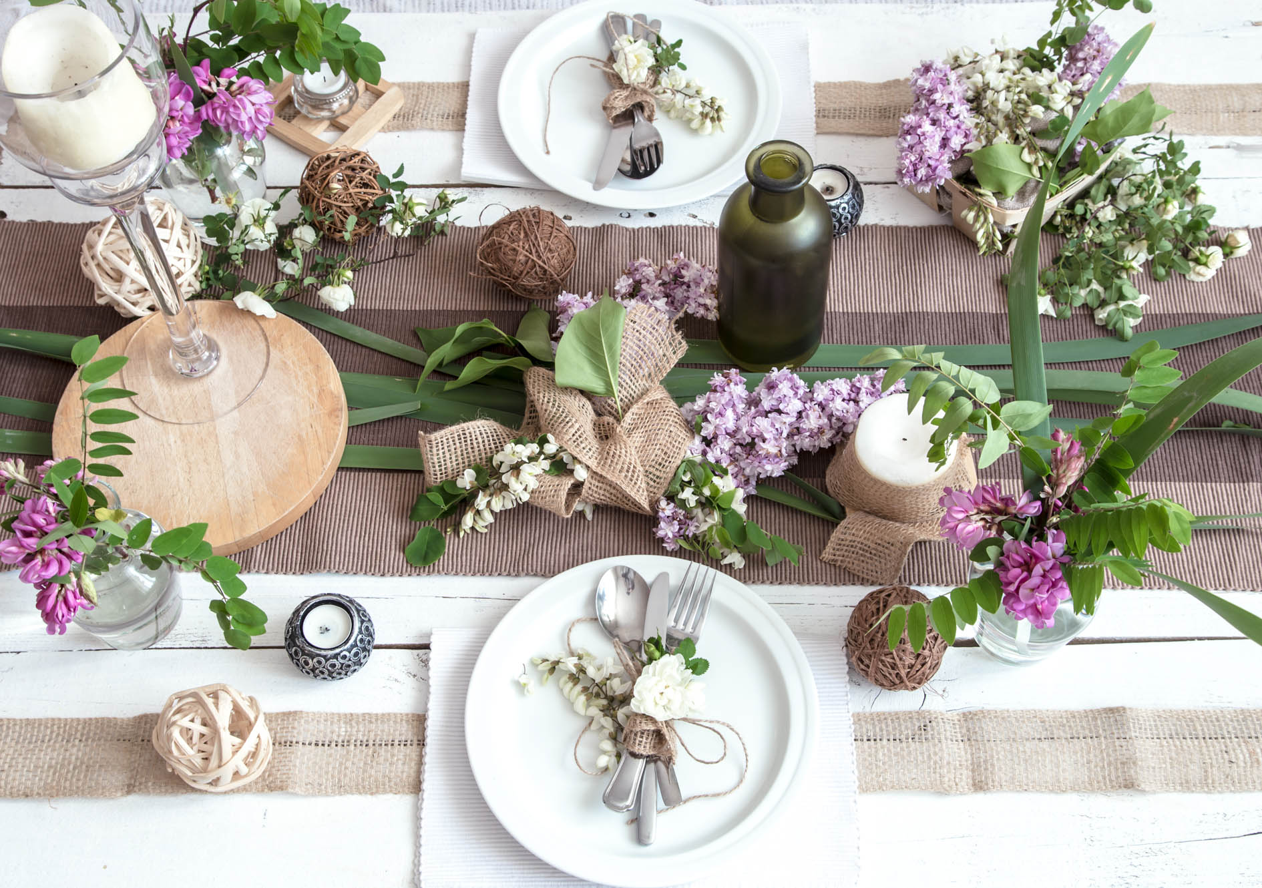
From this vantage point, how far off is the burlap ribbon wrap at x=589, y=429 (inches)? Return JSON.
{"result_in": 45.3}

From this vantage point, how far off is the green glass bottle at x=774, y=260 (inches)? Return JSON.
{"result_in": 44.1}

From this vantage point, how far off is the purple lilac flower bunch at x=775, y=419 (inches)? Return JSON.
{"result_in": 45.4}

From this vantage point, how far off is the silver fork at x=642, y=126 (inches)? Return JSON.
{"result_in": 52.1}

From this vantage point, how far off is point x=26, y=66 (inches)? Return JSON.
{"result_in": 37.9}

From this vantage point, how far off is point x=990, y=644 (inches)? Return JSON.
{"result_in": 43.3}

